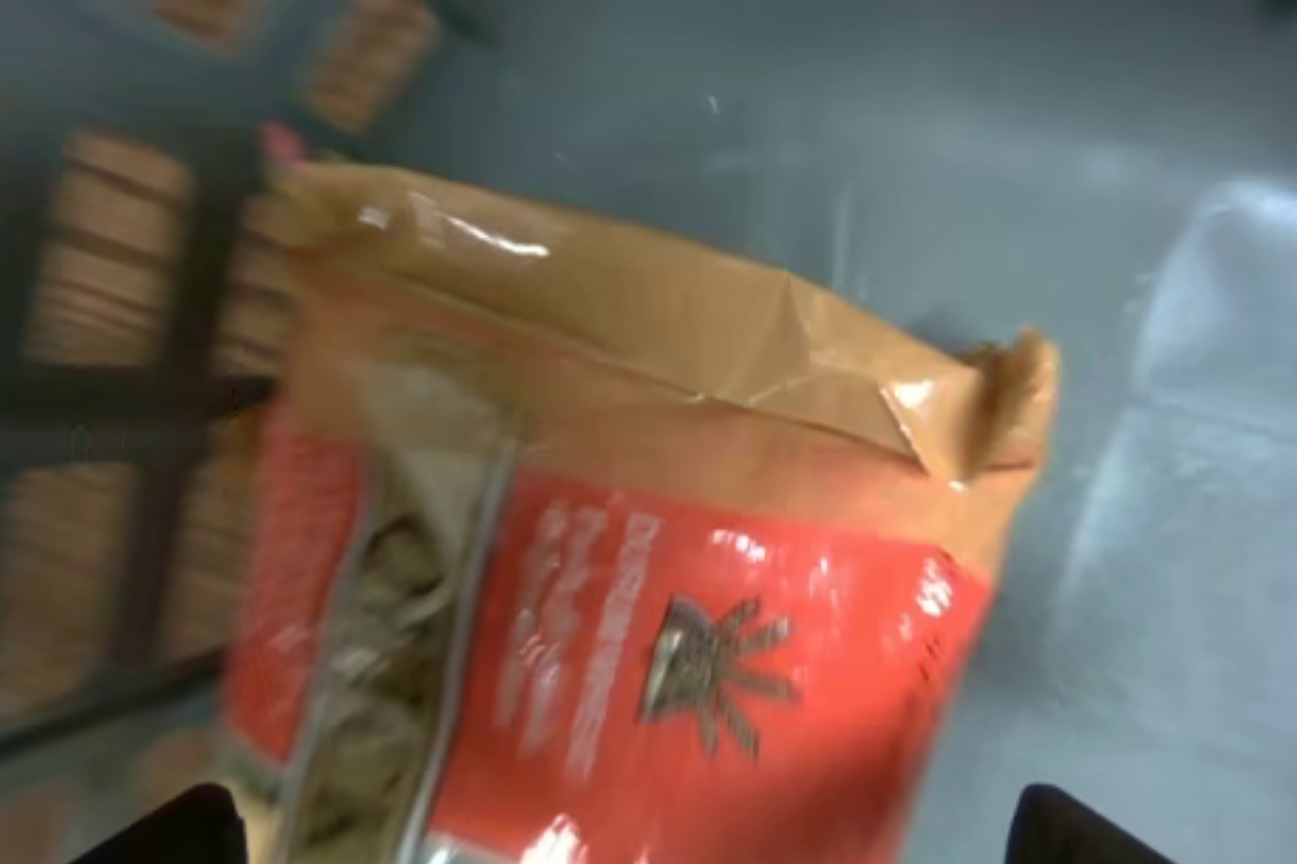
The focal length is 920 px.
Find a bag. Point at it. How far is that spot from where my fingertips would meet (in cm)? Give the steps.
Where the fingertips would meet: at (601, 839), depth ~ 9.5 cm
Bag: at (641, 485), depth ~ 9.2 cm
Forward = object depth - fingertip depth = 9.2 - 9.5 = -0.3 cm
Right of the fingertips ~ 0.4 cm
Down from the fingertips ~ -3.6 cm
Distance = sqrt(forward**2 + right**2 + down**2) = sqrt((-0.3)**2 + 0.4**2 + (-3.6)**2) = 3.6 cm
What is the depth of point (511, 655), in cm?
9.5
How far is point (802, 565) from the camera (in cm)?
9.2
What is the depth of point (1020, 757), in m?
0.123
